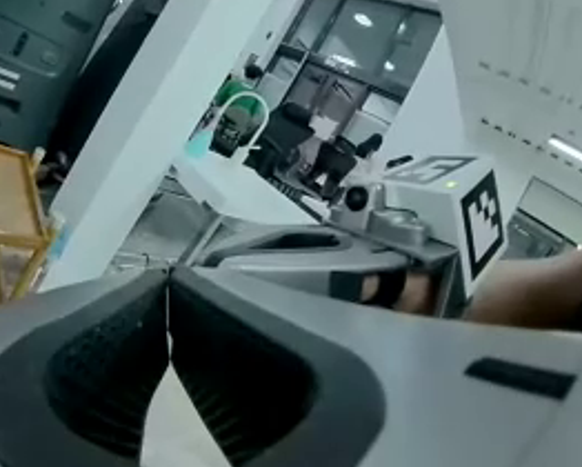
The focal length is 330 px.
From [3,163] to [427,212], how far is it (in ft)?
2.41

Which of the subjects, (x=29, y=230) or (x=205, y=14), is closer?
(x=29, y=230)

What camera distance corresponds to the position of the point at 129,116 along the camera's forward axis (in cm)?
89.5

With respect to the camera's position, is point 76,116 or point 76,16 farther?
point 76,116

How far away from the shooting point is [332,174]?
14.434ft

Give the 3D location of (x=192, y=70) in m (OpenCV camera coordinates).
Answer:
(-0.275, -0.477, 0.879)

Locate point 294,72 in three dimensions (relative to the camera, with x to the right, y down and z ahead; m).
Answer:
(0.211, -3.139, 6.309)

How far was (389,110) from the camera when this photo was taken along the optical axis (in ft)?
19.58

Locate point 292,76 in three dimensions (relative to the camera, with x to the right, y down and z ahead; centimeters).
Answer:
(15.9, -305.1, 632.5)

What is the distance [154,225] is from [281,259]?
158.9 centimetres

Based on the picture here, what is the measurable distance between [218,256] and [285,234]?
0.06 metres

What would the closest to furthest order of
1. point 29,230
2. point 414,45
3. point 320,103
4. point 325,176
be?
point 29,230 < point 325,176 < point 414,45 < point 320,103

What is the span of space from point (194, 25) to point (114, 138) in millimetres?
444

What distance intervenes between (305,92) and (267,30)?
4.969 feet

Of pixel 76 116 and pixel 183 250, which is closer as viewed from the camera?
pixel 76 116

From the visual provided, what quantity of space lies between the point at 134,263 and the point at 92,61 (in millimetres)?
948

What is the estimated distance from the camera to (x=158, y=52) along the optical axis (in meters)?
0.87

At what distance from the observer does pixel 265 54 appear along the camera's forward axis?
6154mm

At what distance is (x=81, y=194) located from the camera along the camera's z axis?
968 mm

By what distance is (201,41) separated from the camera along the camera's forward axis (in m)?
0.84

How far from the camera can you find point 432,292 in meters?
0.21

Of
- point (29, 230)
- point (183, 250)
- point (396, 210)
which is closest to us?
point (396, 210)

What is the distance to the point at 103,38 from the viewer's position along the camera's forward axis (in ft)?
3.81
